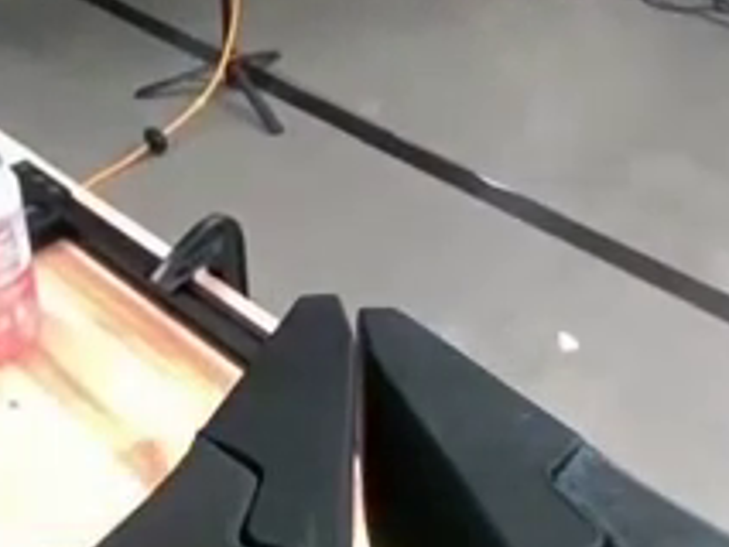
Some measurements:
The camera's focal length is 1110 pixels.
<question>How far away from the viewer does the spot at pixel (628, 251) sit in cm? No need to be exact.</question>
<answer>Roughly 223 cm.</answer>
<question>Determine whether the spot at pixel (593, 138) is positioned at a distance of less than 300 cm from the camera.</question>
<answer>yes</answer>
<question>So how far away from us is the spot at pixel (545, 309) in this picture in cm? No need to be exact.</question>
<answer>Roughly 209 cm.</answer>
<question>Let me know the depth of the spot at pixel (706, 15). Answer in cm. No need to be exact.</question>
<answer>That's 313 cm.</answer>
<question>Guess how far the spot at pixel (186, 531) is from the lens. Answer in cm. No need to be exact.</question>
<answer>It's roughly 6 cm from the lens.</answer>
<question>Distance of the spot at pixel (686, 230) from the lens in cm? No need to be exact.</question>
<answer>The camera is 230 cm from the spot at pixel (686, 230).</answer>
